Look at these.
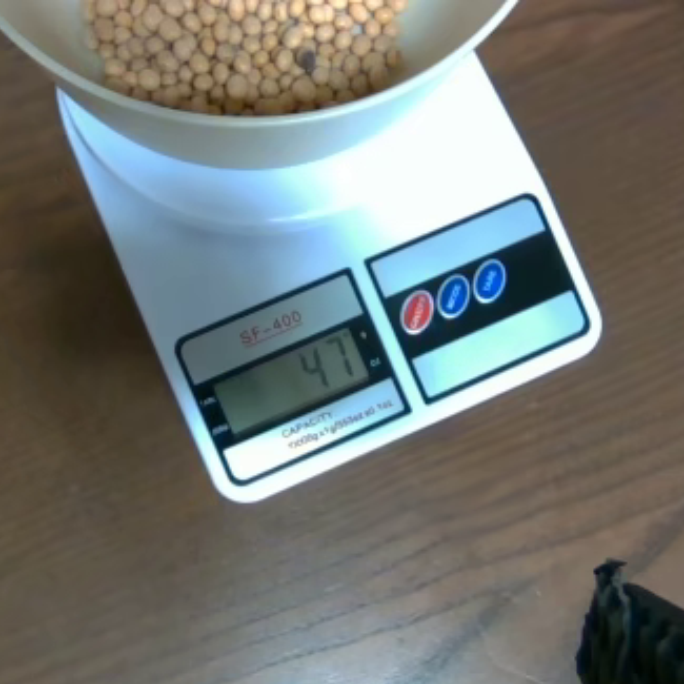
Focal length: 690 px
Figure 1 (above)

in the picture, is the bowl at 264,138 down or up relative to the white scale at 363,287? Up.
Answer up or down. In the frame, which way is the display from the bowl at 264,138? Down.
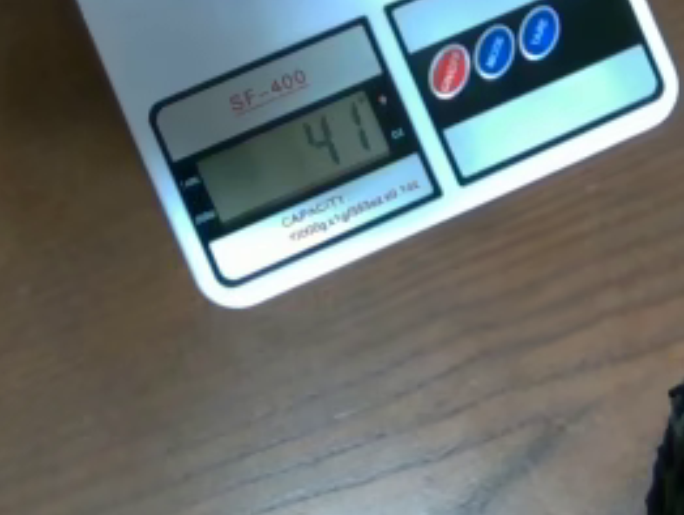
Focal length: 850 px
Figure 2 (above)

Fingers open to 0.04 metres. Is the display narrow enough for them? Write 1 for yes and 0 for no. 1
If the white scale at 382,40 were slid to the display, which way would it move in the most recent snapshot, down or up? Down.
